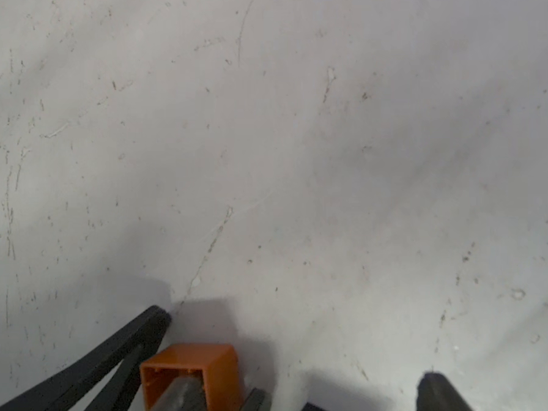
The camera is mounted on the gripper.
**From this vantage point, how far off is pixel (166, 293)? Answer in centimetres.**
19.5 cm

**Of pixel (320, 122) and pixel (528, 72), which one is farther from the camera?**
pixel (320, 122)

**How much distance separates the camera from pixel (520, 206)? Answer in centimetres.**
12.3 cm

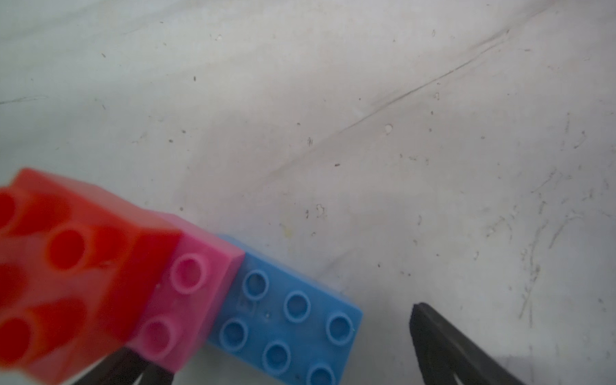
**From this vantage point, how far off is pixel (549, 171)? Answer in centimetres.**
12.2 cm

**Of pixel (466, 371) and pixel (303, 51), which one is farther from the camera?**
pixel (303, 51)

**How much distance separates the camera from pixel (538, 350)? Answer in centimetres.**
10.6 cm

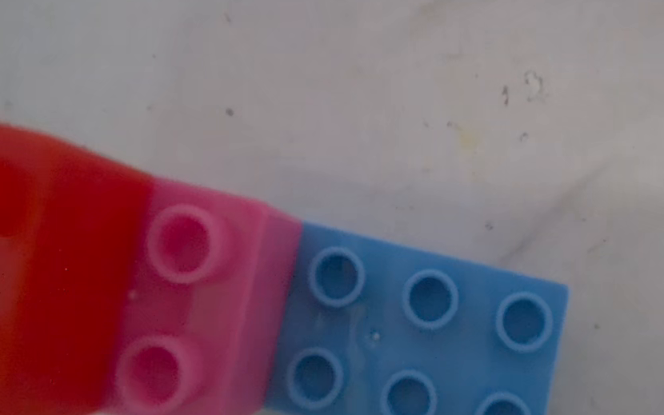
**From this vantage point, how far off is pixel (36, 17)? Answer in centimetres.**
13.5 cm

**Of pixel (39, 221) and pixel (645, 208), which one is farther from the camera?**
pixel (645, 208)

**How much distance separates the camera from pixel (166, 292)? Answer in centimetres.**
7.7 cm

